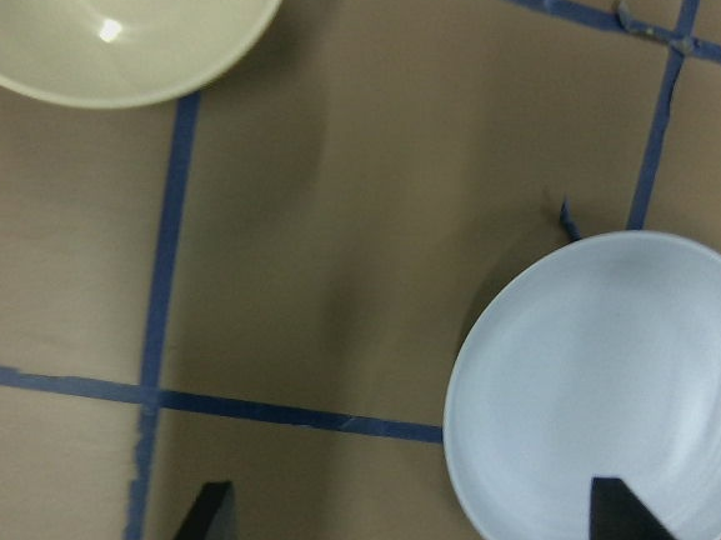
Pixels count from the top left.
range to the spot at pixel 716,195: 355 millimeters
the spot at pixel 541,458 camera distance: 363 millimeters
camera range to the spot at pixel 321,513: 375 millimeters
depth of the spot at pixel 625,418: 369 millimeters
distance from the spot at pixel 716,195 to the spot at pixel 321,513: 320 millimeters
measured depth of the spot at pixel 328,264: 351 millimeters
